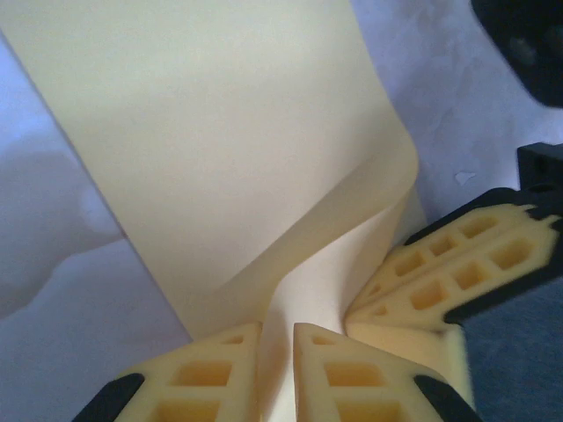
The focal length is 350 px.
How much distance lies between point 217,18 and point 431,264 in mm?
95

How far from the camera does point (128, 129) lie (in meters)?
0.082

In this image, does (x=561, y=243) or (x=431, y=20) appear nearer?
(x=561, y=243)

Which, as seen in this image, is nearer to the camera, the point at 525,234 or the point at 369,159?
the point at 525,234

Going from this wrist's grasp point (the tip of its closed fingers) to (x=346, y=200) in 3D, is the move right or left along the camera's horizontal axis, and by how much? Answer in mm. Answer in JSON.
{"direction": "right", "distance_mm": 23}

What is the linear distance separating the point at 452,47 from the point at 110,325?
16.5 centimetres

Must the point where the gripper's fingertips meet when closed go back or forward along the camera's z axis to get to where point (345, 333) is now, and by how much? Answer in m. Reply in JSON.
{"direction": "forward", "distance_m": 0.025}

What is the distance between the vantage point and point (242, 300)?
0.098 metres

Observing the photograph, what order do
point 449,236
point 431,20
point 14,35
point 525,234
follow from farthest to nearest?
point 431,20
point 449,236
point 525,234
point 14,35

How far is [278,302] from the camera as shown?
0.342ft

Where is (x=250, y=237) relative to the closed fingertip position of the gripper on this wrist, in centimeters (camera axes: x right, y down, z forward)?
(-0.8, -2.7, 0.5)

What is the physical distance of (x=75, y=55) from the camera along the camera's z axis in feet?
0.248

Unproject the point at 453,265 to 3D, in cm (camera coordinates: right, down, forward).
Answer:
(5.1, 1.5, 9.8)

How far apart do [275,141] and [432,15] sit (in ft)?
0.311

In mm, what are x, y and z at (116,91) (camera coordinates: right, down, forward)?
(-37, -29, 80)

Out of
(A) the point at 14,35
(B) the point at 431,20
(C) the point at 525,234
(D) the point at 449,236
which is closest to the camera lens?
(A) the point at 14,35

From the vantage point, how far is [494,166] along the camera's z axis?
0.167 metres

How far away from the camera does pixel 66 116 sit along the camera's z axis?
75 mm

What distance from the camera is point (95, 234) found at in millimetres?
79

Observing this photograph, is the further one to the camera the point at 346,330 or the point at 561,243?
the point at 346,330

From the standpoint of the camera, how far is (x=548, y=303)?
75 millimetres

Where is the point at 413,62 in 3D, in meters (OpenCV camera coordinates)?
(0.054, -0.059, 0.134)

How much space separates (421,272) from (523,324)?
1.26 inches

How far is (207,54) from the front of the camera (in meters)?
0.091

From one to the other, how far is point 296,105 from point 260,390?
0.086 m

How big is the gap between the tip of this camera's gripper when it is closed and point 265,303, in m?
0.012

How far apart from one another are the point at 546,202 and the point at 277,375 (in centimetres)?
9.4
